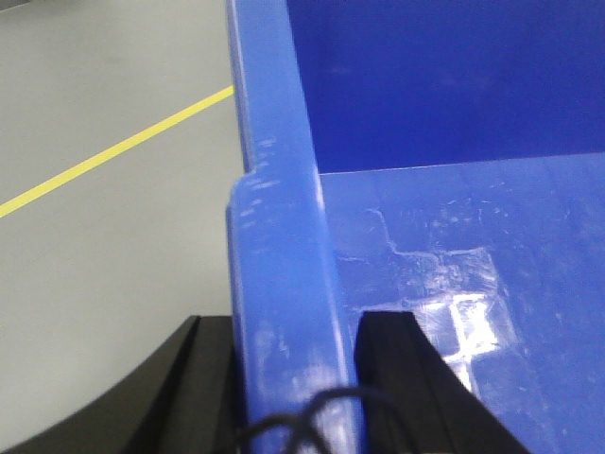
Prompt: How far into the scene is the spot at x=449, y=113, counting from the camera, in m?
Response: 0.278

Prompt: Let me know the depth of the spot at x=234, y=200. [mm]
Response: 111

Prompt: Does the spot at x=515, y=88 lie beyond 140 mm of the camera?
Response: yes

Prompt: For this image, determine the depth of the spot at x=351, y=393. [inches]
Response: 3.5

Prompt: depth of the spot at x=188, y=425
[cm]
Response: 7.9

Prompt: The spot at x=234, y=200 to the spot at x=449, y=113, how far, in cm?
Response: 20.5

